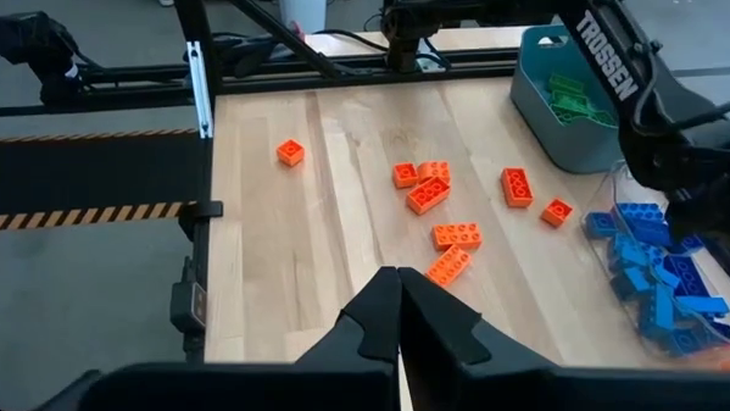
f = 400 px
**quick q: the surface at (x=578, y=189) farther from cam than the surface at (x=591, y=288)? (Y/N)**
Y

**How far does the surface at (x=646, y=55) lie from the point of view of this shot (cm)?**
It's 35.7cm away.

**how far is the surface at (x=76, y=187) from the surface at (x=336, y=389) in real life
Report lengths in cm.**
It comes to 195.9cm.

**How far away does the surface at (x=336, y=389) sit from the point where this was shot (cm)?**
Looks like 3.4cm.

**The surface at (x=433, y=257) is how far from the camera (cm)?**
Close to 54.6cm.

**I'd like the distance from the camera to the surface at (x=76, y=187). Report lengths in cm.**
It's roughly 159.8cm from the lens.

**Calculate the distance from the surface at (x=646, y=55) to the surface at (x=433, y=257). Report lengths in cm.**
Roughly 32.3cm in a straight line.

